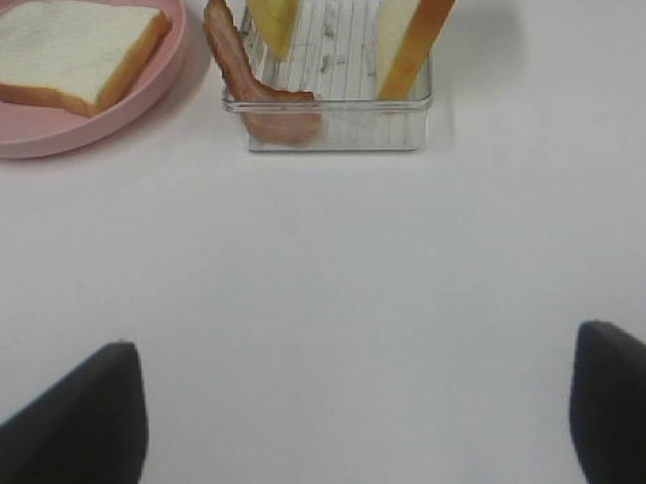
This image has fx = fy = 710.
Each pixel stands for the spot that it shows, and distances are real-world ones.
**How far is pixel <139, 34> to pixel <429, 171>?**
Looks like 0.245 m.

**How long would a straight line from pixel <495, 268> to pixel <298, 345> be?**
The distance is about 0.121 m.

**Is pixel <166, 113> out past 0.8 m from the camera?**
No

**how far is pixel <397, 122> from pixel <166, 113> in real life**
Close to 0.176 m.

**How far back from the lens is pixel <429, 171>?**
0.457 m, roughly.

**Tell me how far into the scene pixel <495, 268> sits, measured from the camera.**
The camera is 0.408 m from pixel <495, 268>.

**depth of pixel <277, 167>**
Roughly 0.471 m from the viewpoint.

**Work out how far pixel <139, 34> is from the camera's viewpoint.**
About 0.528 m.

